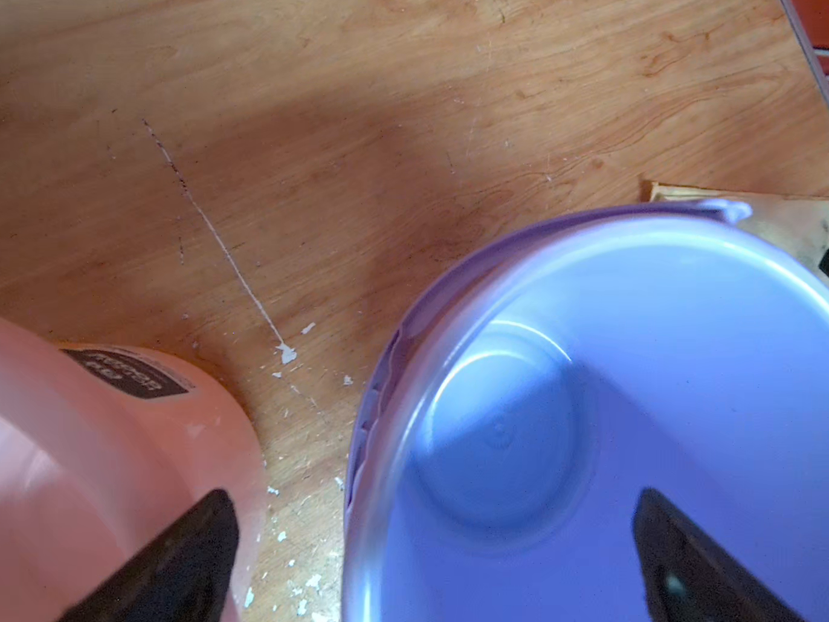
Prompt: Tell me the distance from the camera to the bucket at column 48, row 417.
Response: 0.095 meters.

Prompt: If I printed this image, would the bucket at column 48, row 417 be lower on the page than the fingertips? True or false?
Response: False.

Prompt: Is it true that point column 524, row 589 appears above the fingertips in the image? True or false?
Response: False.

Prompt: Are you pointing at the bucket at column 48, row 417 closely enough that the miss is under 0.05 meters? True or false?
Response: False.

